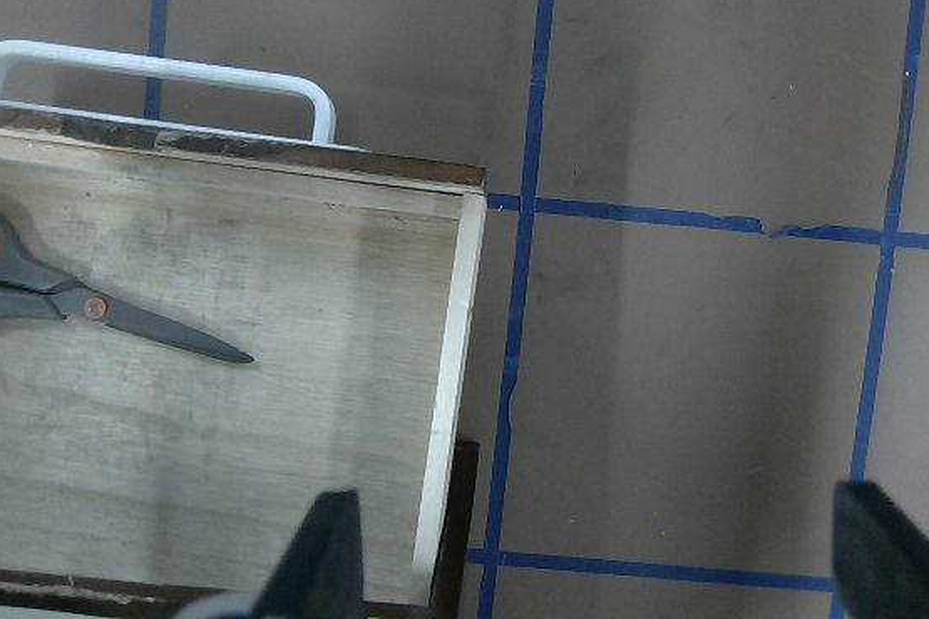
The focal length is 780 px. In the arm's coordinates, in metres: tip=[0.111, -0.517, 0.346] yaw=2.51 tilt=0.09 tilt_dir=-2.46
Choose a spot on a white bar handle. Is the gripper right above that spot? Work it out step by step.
White bar handle: at (12, 51)
Spot straight below the gripper: (545, 302)
Gap right in the picture ≈ -0.246 m
Gap up in the picture ≈ 0.138 m
Picture right, in the arm's axes = (cos(yaw), sin(yaw)) = (cos(2.51), sin(2.51)) = (-0.807, 0.590)
Picture up, in the arm's axes = (-sin(yaw), cos(yaw)) = (-0.590, -0.807)
Move = gap right · picture right + gap up · picture up = -0.246 · (-0.807, 0.590) + 0.138 · (-0.590, -0.807) = (0.117, -0.257) m
Goal = tip + move = (0.111, -0.517) + (0.117, -0.257) = (0.228, -0.774) m
Length of the move = √(0.117² + (-0.257)²) = 0.282 m
Lined up (within 0.02 m)? 0.282 ≥ 0.02, so no
